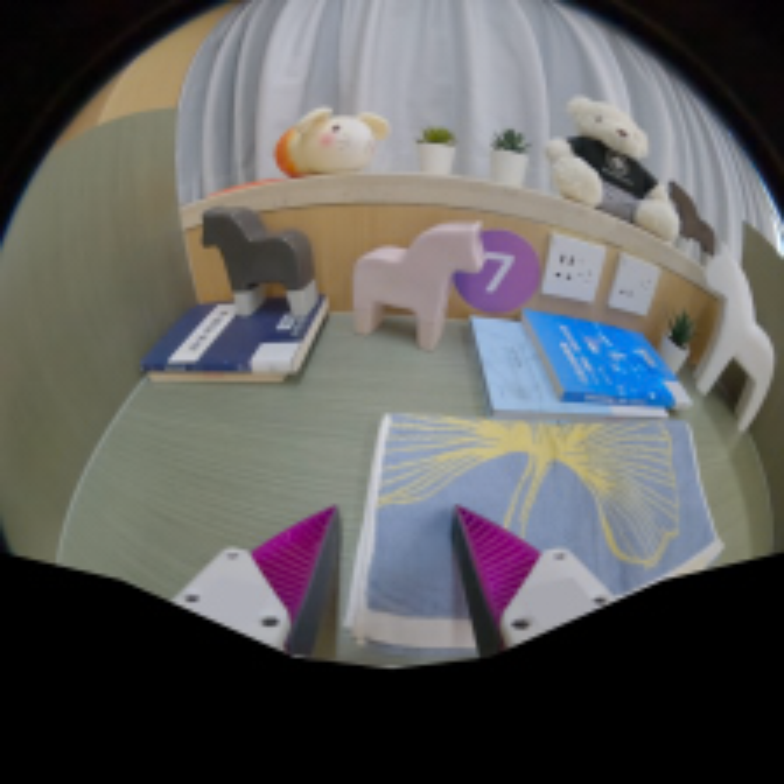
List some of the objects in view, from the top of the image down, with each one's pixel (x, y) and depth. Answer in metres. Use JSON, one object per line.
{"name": "white teddy bear", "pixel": [320, 141], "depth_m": 0.295}
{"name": "small potted plant", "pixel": [435, 148], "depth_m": 0.353}
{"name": "small potted plant", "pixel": [509, 166], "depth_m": 0.323}
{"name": "dark gray toy horse", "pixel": [253, 257], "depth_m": 0.300}
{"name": "white power outlet", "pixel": [572, 264], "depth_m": 0.324}
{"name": "pink toy horse", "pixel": [418, 278], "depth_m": 0.302}
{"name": "white power outlet", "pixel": [635, 281], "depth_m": 0.315}
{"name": "blue book", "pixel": [211, 341], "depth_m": 0.321}
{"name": "blue book", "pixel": [582, 358], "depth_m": 0.305}
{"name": "light blue book", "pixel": [516, 383], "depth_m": 0.289}
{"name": "blue cloth", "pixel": [624, 498], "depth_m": 0.187}

